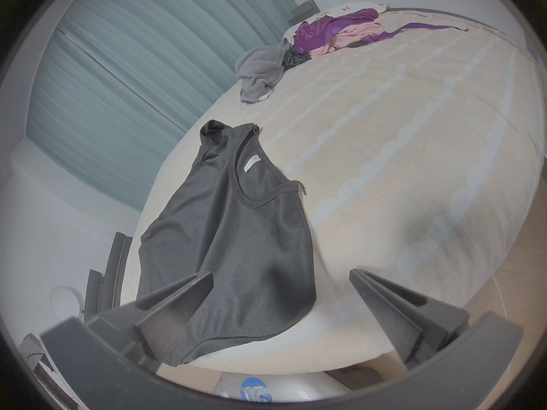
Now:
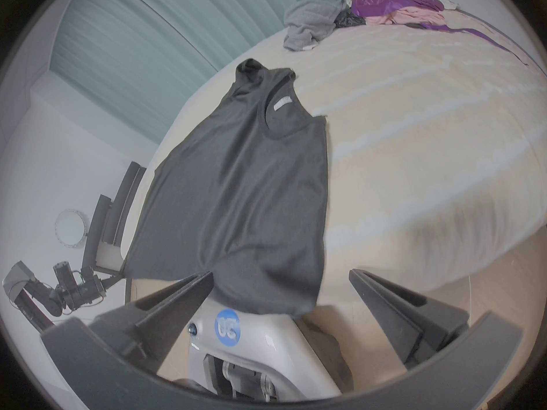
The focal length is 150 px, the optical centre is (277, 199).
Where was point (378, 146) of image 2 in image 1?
[362, 194]
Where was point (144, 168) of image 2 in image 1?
[130, 238]
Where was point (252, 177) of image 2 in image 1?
[238, 255]
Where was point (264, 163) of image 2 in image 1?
[248, 236]
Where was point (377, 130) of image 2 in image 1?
[356, 175]
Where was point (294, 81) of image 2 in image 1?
[259, 136]
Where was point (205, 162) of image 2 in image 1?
[187, 238]
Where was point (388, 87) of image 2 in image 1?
[353, 121]
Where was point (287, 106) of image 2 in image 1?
[257, 165]
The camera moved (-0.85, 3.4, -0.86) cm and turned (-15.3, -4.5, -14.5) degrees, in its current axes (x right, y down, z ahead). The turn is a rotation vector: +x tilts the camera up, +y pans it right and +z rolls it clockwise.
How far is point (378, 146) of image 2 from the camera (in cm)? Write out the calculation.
Match in image 1: (362, 194)
Lens distortion: too large to triangulate
Estimated depth ≈ 11.7 cm
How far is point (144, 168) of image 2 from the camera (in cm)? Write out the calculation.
Match in image 1: (130, 238)
Lens distortion: too large to triangulate
Estimated depth ≈ 181.0 cm
